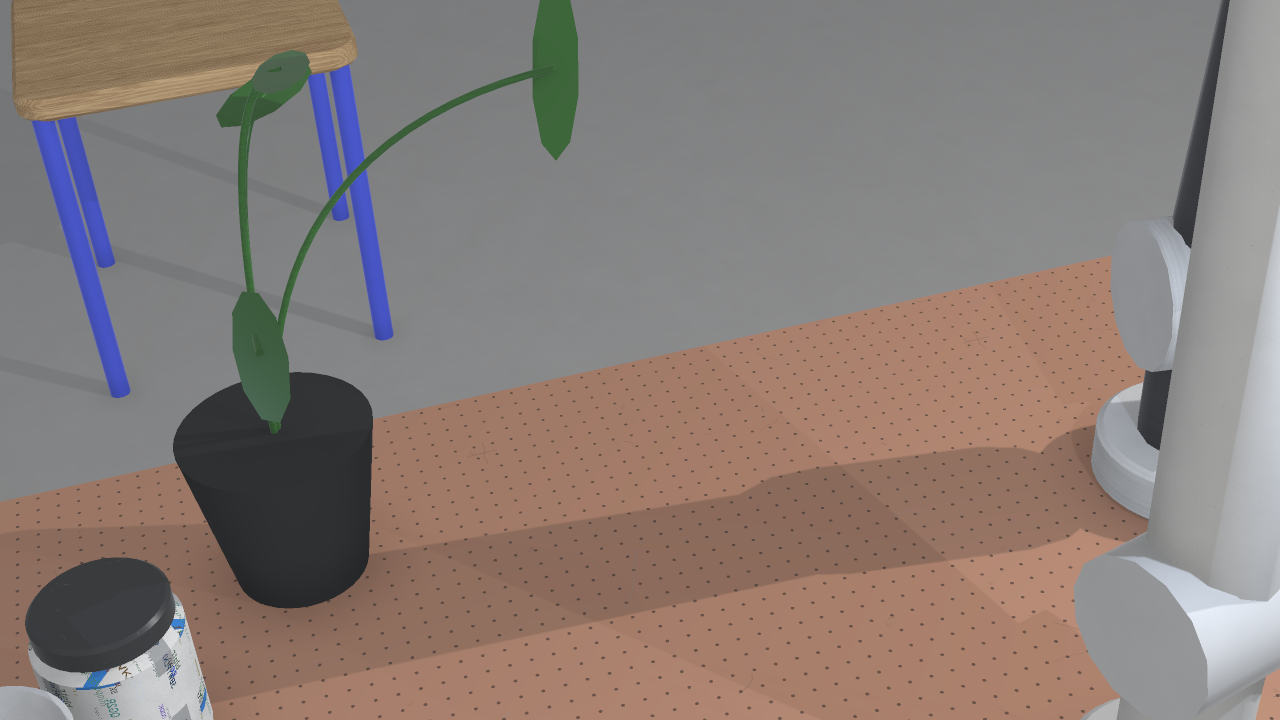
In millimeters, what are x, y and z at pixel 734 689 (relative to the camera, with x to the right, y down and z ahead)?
(50, 176, 867)

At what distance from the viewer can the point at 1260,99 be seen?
551 mm

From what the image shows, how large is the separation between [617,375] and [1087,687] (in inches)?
15.48

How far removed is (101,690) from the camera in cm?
78.4

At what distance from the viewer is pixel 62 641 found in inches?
30.73

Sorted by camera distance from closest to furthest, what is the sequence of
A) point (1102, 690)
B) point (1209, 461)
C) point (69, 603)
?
point (1209, 461) < point (69, 603) < point (1102, 690)

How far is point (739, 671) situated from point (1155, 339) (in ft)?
0.966

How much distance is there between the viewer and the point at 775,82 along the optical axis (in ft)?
9.953

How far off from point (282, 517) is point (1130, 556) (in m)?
0.448

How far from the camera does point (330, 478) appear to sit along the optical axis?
2.889 ft

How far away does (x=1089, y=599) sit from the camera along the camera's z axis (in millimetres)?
709

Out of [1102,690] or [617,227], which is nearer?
[1102,690]

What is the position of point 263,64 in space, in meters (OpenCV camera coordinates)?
(-0.188, -0.147, 0.809)

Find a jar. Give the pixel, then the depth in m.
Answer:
(116,644), 0.778 m

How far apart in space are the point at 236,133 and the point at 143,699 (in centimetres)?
230.2

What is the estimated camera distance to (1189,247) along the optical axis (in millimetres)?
880

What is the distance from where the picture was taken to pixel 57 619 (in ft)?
2.603

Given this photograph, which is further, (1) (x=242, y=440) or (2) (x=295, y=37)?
(2) (x=295, y=37)
